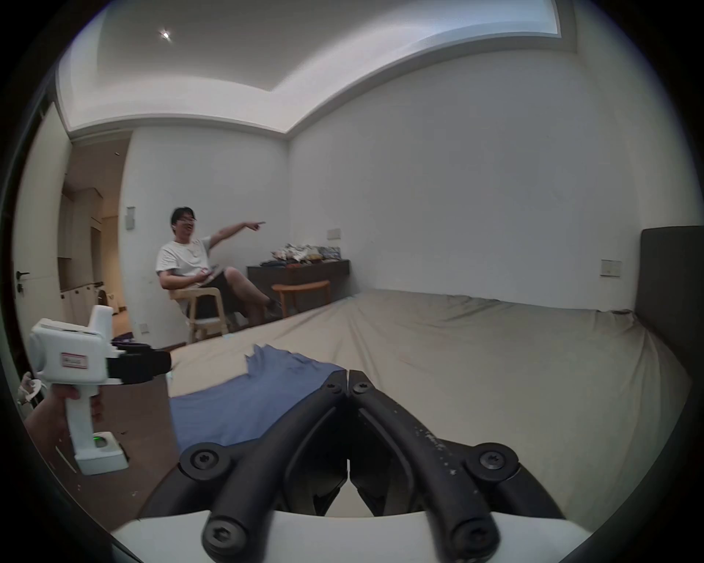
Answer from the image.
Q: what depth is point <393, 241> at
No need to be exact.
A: 1.6 m
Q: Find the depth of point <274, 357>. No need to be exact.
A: 0.7 m
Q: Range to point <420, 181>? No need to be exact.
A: 1.3 m
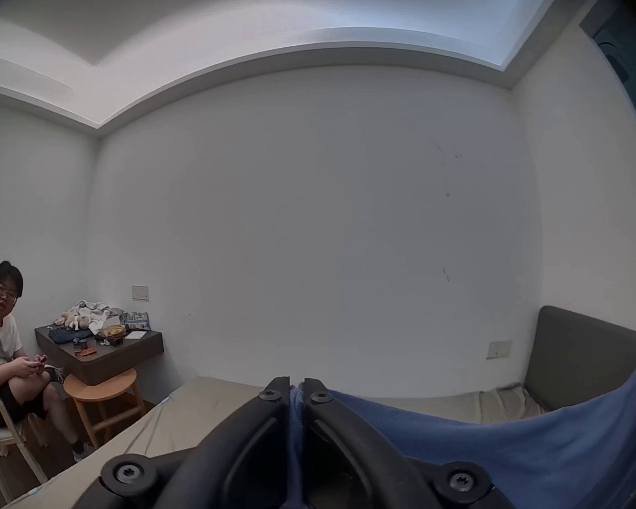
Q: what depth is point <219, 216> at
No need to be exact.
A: 1.2 m
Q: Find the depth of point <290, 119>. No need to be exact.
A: 1.1 m
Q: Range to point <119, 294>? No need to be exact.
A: 1.3 m
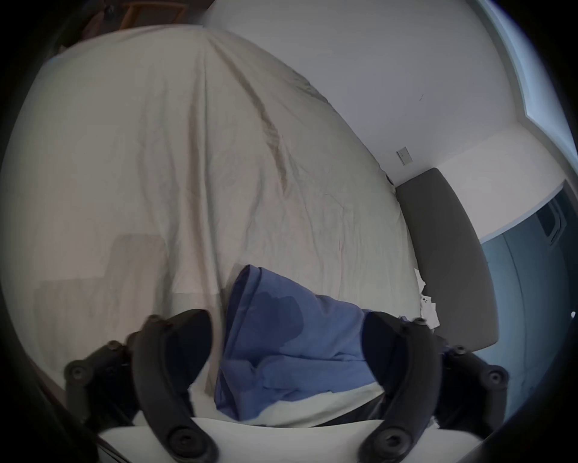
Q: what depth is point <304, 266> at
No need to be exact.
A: 0.2 m
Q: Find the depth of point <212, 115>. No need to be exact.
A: 0.2 m
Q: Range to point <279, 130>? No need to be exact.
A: 0.3 m
